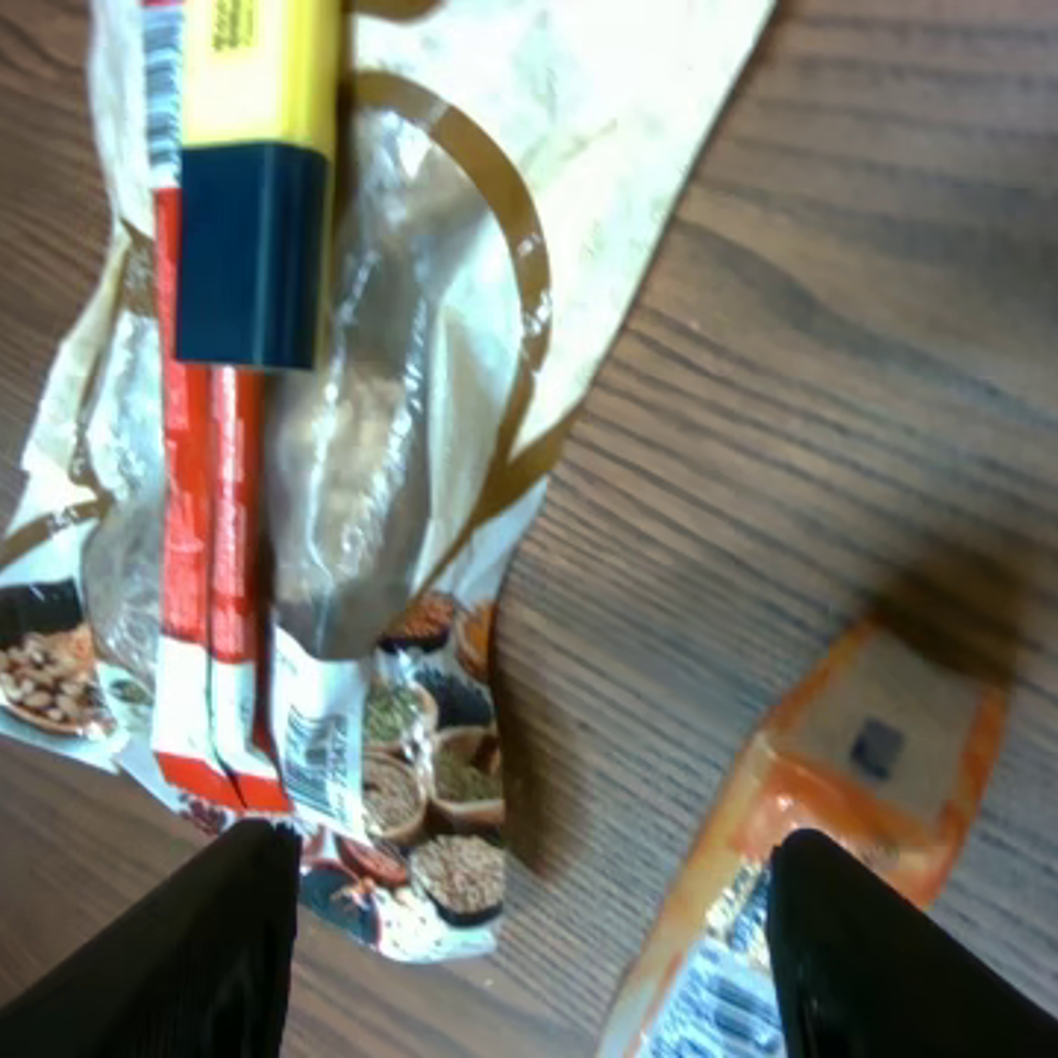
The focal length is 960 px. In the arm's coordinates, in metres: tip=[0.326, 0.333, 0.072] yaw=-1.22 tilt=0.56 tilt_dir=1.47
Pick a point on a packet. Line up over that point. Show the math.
Packet: pixel (871, 753)
Spot straight below the gripper: (767, 652)
Gap right in the picture ≈ 0.025 m
Gap up in the picture ≈ 0.005 m (as if seen from straight overhead; perspective puts the point's pixel below the landing spot)
Picture right, in the arm's axes = (cos(yaw), sin(yaw)) = (cos(-1.22), sin(-1.22)) = (0.344, -0.939)
Picture up, in the arm's axes = (-sin(yaw), cos(yaw)) = (0.939, 0.344)
Move = gap right × picture right + gap up × picture up = 0.025 × (0.344, -0.939) + 0.005 × (0.939, 0.344) = (0.013, -0.022) m
New position = tip + move = (0.326, 0.333) + (0.013, -0.022) = (0.339, 0.311) m
Length of the move = √(0.013² + (-0.022)²) = 0.026 m
Lined up before the move (within 0.02 m)? 0.026 ≥ 0.02, so no
